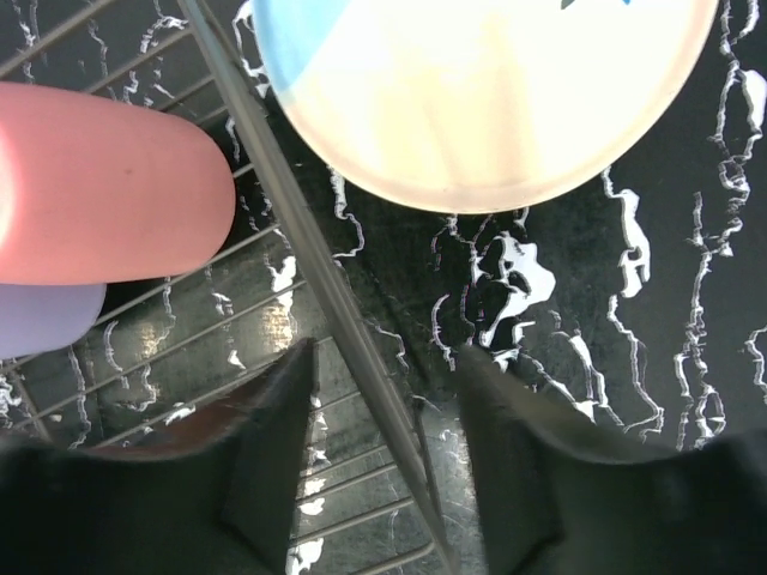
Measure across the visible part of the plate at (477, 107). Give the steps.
Physical size ≈ 17.7 cm
Opposite edges: (282, 106), (668, 106)
Apparent size = 668 - 282 = 386 px
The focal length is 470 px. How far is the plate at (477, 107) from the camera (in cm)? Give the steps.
Depth = focal length × physical size / apparent size = 470 × 17.7 / 386 = 21.6 cm
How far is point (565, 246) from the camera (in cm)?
23.1
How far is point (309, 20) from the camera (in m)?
0.225
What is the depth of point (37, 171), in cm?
12.6
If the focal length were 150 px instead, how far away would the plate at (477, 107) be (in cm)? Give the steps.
Depth = focal length × physical size / apparent size = 150 × 17.7 / 386 = 6.9 cm
